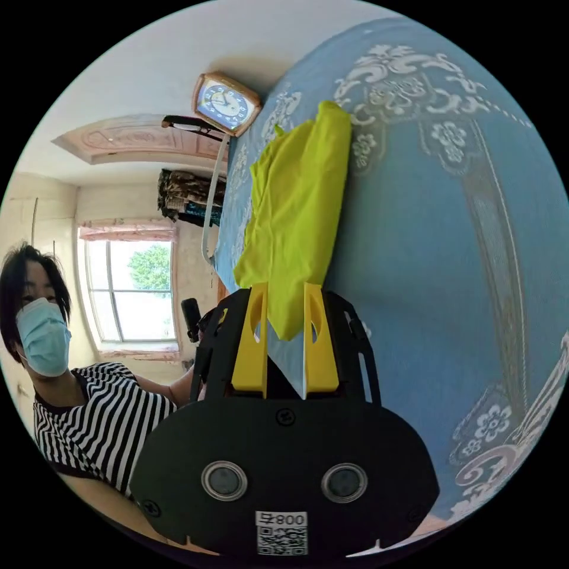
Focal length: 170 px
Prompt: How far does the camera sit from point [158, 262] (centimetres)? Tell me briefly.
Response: Point [158, 262] sits 251.3 centimetres from the camera.

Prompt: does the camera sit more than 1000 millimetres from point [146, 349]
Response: Yes

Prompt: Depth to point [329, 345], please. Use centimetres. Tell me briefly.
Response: Point [329, 345] sits 7.5 centimetres from the camera.

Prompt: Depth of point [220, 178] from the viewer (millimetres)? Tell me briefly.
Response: The distance from the camera to point [220, 178] is 1799 millimetres.

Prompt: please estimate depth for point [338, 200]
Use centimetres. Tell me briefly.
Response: Looking through the camera, point [338, 200] is about 17.1 centimetres away.

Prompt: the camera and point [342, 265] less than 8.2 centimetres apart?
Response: No

